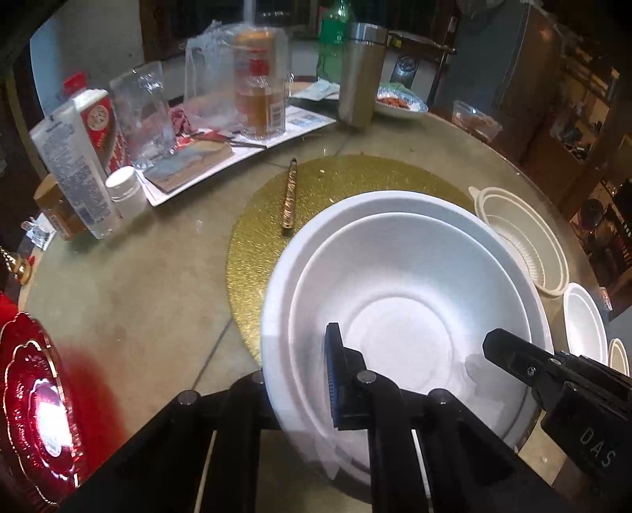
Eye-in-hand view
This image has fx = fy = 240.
(1) What's the camera's distance to pixel (210, 372)? Reply in plain English.
Solution: Maybe 0.170 meters.
(2) Is pixel (228, 266) farther from the camera than pixel (276, 130)? Write 1 for yes and 0 for no.
Solution: 0
(3) When you look at this picture and think about how far things are from the camera, which would you say is nearer, the gold mat at pixel (316, 197) or pixel (350, 164)? Reply in plain English.
Solution: Should be the gold mat at pixel (316, 197).
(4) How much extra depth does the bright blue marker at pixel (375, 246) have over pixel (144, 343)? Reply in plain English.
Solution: I'd need a view that shows the bright blue marker, and this one doesn't.
